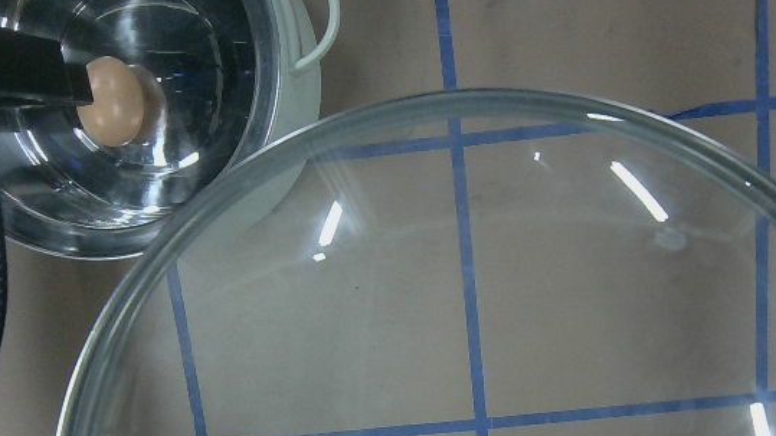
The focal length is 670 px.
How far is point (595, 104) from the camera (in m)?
0.195
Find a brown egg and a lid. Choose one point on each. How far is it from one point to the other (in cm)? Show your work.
Brown egg: pixel (114, 120), depth ≈ 45.6 cm
Lid: pixel (549, 281), depth ≈ 54.2 cm
Offset across the image ≈ 33.1 cm
Depth offset = 54.2 − 45.6 = 8.6 cm
Distance = √(offset across the image² + depth offset²) = √(33.1² + 8.6²) = 34.2 cm
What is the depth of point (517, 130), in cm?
51.0
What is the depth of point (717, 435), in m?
0.562
